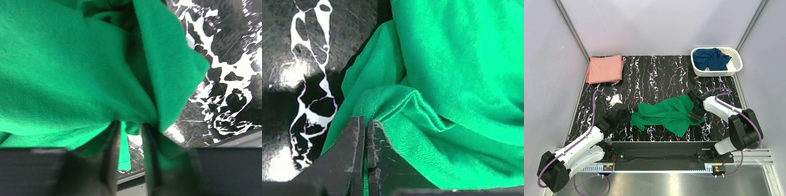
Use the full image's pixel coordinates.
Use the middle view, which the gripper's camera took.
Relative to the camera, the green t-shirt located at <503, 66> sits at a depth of 22.6cm.
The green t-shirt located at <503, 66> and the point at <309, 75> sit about 12.3cm from each other.
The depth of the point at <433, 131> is 20.9cm.
